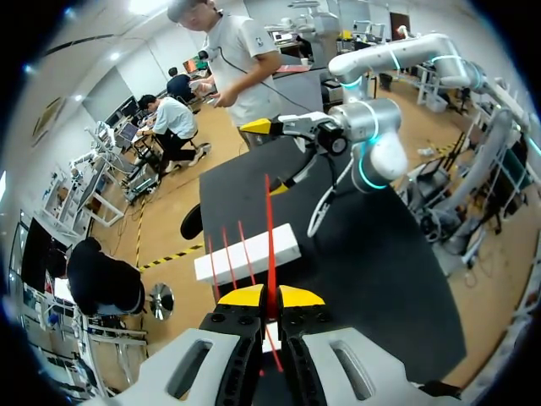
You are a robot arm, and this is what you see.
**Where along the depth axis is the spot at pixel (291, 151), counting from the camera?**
72.8 cm

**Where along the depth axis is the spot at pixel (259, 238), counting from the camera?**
44.0 cm

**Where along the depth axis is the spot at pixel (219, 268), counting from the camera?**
42.1 cm

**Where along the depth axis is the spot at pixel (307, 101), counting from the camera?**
157.6 cm

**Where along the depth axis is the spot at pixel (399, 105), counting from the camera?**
196.1 cm

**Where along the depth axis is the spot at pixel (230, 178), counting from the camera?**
73.1 cm

